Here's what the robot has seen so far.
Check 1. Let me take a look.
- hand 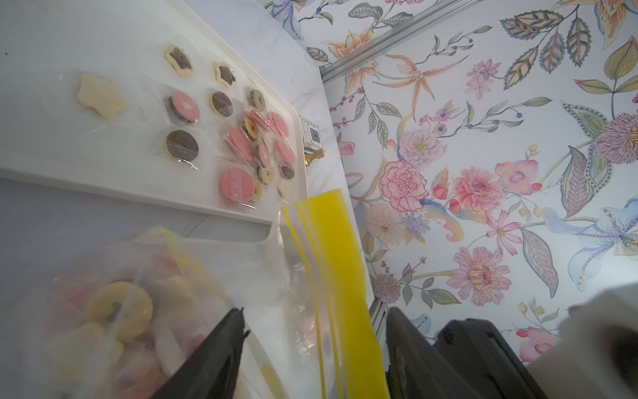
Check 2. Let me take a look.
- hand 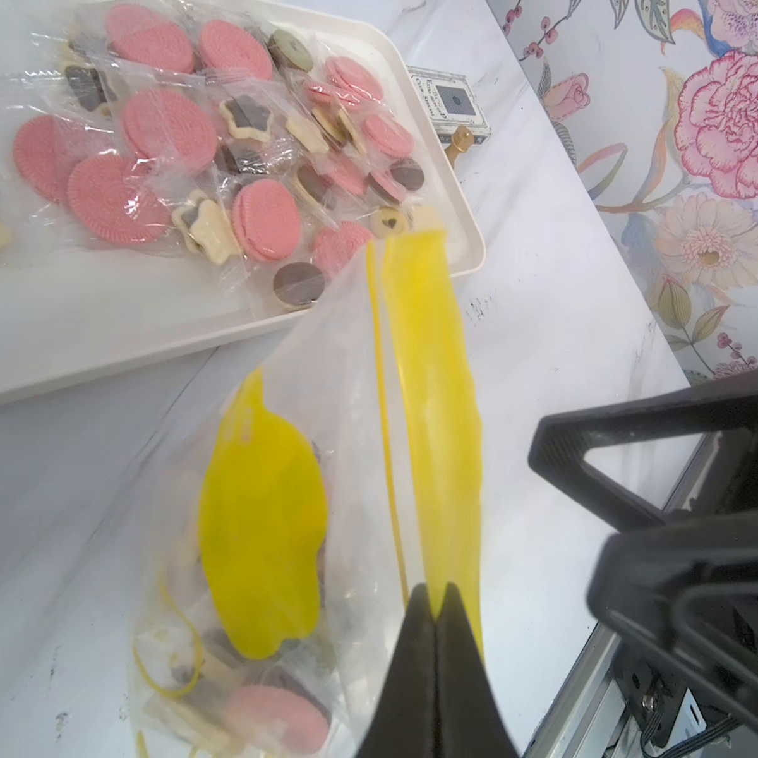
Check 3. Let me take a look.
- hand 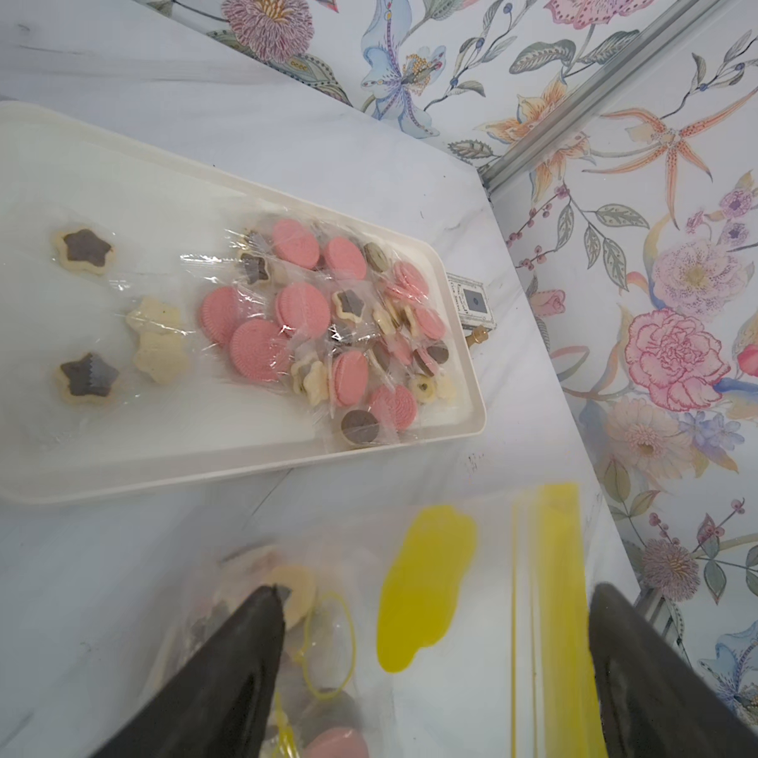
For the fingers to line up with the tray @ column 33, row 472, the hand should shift 7.9 in to the left.
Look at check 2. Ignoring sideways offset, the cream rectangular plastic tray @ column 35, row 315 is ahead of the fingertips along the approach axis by 4.9 in.
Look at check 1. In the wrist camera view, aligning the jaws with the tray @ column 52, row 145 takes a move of 7.0 in to the left and 1.9 in up.
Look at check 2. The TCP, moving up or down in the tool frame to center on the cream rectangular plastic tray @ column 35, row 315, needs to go 0.8 in up.
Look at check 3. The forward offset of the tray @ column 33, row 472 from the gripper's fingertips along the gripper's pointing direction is 4.1 in.
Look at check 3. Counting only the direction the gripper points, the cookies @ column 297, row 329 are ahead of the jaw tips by 9.1 in.
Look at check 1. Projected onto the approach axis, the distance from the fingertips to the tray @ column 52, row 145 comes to 3.4 in.
